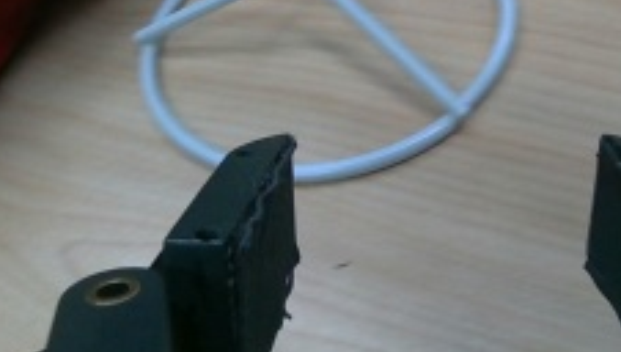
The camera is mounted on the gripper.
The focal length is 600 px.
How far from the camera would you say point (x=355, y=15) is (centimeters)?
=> 18.8 centimeters.
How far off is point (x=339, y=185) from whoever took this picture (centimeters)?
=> 17.6 centimeters.
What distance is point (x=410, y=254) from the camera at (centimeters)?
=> 15.9 centimeters.
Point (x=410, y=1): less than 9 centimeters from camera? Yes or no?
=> No.
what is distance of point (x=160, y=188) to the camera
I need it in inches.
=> 7.5 inches.
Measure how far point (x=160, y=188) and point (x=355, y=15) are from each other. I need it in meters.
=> 0.081 meters.
